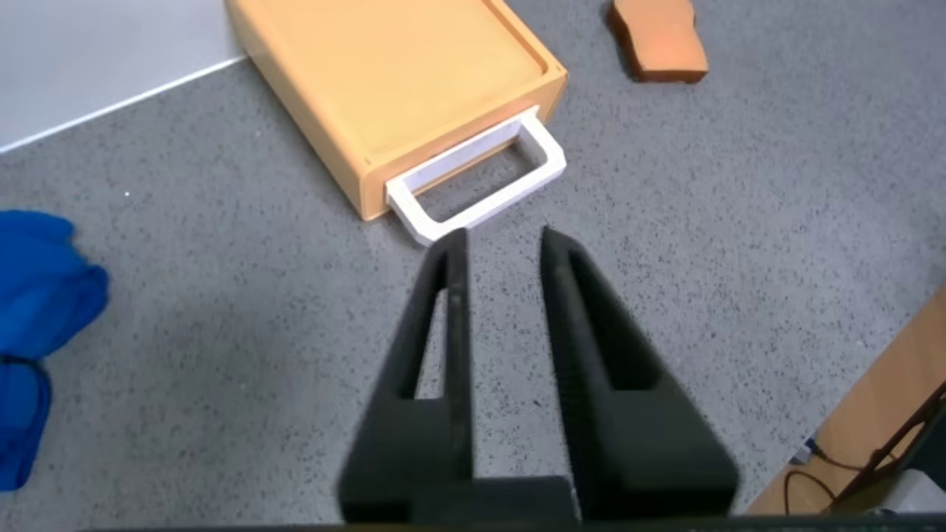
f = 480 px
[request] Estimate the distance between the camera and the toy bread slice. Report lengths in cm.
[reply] 49.7 cm.
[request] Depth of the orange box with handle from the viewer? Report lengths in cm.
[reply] 35.7 cm.
